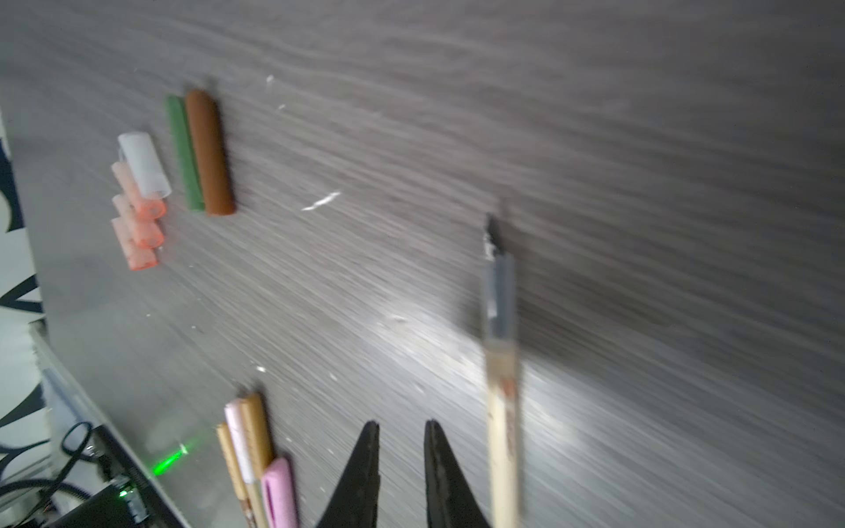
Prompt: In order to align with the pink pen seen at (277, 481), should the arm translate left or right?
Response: left

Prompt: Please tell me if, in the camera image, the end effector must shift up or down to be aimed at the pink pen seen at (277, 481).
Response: down

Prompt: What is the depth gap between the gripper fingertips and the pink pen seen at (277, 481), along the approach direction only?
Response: 4.9 cm

